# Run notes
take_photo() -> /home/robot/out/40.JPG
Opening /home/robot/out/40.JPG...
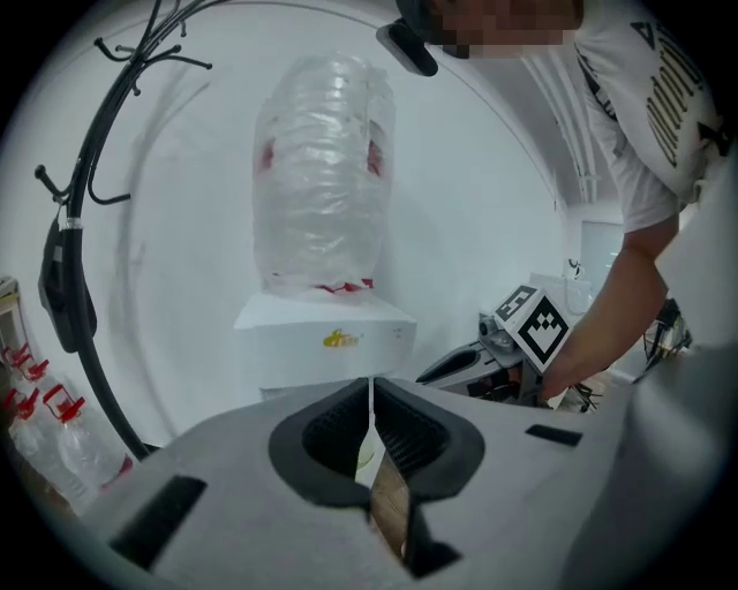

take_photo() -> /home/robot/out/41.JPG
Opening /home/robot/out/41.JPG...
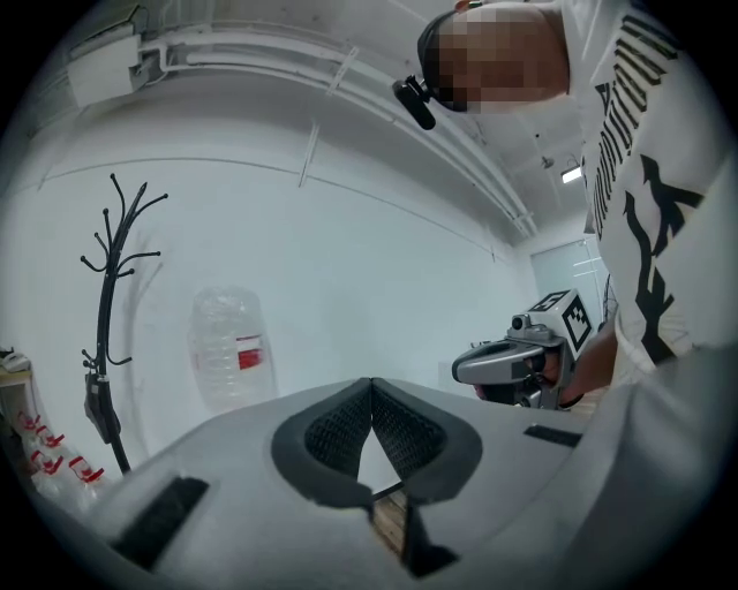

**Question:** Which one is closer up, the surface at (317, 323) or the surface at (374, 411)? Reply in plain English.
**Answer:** From the camera's viewpoint, the closer of the surface at (317, 323) and the surface at (374, 411) is the surface at (374, 411).

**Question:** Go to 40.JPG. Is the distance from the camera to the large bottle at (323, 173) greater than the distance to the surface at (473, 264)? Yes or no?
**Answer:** No.

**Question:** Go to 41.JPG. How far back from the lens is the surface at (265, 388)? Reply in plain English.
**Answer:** Measured from the camera, the surface at (265, 388) is 0.580 metres away.

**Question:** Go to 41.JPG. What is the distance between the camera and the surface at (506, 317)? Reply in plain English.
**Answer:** The distance between the lens and the surface at (506, 317) is 1.935 metres.

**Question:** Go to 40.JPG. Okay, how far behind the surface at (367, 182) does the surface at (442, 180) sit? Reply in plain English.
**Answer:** The camera's distance to the surface at (442, 180) is greater than its distance to the surface at (367, 182) by 0.377 metres.

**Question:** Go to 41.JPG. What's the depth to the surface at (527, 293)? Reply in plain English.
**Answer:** The surface at (527, 293) appears at a camera distance of 2.464 metres.

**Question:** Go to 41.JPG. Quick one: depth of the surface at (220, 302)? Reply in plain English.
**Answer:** The surface at (220, 302) appears at a camera distance of 0.450 metres.

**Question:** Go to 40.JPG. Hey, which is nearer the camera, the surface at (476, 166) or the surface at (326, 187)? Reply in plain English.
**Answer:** Of the surface at (476, 166) and the surface at (326, 187), the lower depth value goes to the surface at (326, 187).

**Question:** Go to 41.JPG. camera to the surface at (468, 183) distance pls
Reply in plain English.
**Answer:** The distance between the camera and the surface at (468, 183) comes out to 2.011 metres.

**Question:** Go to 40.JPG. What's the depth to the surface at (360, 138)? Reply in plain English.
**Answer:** The camera is separated from the surface at (360, 138) by 0.235 metres.

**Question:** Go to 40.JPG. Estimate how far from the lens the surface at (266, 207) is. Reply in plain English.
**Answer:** The camera sees the surface at (266, 207) at a depth of 0.227 metres.

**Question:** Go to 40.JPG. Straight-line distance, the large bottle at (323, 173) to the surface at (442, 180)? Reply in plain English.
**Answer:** The actual distance between the large bottle at (323, 173) and the surface at (442, 180) is close to 0.651 metres.

